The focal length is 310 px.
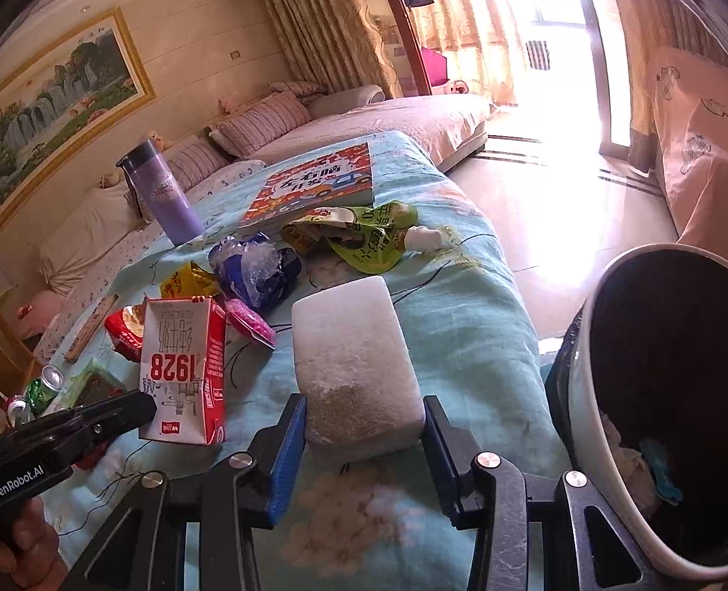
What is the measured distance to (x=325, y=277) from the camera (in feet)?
0.83

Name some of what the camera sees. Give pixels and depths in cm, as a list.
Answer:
- white trash bin (600,429): 8.1 cm
- white foam block (352,364): 11.8 cm

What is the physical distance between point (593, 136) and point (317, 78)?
7.593 ft

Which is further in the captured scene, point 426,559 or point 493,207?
point 493,207

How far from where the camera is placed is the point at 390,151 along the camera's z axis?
18.03 inches

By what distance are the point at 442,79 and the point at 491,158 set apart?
6.032 feet

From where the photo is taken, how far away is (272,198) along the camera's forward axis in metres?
0.36

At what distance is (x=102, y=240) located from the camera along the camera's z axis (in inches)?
58.32

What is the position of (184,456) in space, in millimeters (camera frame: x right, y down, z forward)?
(-119, 103, 157)

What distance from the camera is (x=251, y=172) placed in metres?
1.57

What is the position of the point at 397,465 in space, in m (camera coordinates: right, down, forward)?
(0.015, 0.077, 0.124)

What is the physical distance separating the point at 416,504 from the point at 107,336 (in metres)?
0.47

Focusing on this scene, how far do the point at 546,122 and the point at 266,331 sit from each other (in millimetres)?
2974

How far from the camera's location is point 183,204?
423 millimetres

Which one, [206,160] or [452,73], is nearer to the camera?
[206,160]

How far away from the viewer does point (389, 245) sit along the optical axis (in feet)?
0.79

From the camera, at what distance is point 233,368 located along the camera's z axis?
0.21 metres

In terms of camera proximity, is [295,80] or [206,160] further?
[295,80]
